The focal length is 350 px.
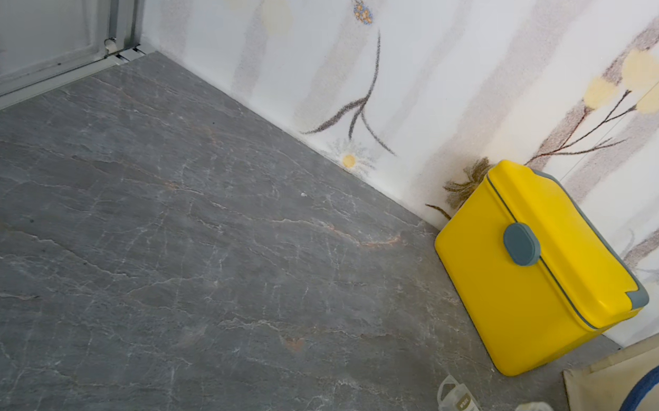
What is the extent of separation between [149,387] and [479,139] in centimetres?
45.1

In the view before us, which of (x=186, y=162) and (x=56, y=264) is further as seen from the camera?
(x=186, y=162)

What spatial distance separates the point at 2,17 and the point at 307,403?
42.7 cm

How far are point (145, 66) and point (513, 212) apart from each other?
1.442 ft

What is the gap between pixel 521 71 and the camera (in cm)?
43.1

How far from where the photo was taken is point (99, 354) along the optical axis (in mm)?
248

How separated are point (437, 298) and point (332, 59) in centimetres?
31.6

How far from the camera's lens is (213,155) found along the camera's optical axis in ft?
1.35

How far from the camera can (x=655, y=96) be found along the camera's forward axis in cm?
40.0

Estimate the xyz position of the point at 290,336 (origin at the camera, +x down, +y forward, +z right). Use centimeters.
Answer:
(10.5, 30.5, -3.0)

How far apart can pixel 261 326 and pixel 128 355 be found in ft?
0.29

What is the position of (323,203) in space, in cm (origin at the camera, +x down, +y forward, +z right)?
(-0.1, 43.8, -0.3)

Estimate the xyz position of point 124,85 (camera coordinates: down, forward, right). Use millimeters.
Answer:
(-110, 424, -198)

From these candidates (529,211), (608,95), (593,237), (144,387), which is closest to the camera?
(144,387)

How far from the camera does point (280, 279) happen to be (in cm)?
34.0

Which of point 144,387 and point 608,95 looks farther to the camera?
point 608,95

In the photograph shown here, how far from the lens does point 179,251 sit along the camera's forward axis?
0.32 metres

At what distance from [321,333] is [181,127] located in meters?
0.25

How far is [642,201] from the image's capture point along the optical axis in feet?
1.53

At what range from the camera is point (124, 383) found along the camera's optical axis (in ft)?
0.79

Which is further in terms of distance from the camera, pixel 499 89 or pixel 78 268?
pixel 499 89

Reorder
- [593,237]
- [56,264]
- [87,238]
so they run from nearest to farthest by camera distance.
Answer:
[56,264] < [87,238] < [593,237]

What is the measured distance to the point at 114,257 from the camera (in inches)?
11.58
